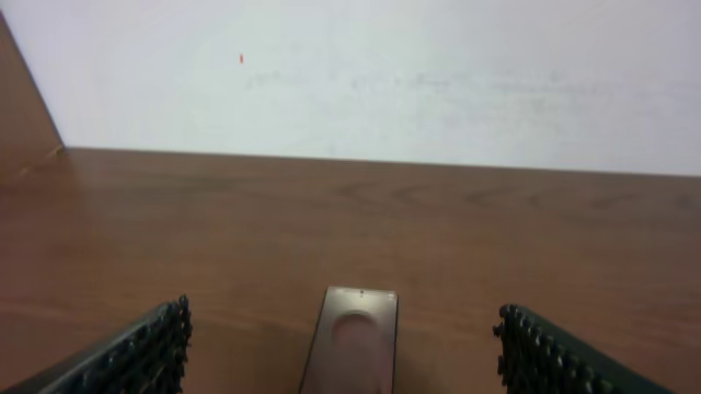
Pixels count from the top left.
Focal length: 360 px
To center the phone at (348,368) on the tool axis, the gripper moves 0.004 meters left and 0.194 meters down.
The camera is separated from the phone at (348,368) by 0.305 meters.
